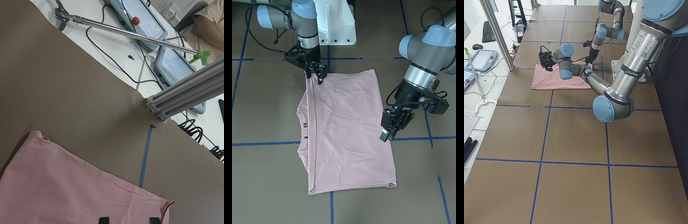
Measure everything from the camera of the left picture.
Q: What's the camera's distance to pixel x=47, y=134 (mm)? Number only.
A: 344
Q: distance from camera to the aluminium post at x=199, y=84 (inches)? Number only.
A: 17.0
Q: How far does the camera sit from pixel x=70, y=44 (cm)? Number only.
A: 45.2
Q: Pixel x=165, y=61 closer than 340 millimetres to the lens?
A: No.
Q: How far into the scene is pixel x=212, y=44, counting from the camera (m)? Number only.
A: 1.319
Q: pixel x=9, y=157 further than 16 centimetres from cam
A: Yes.
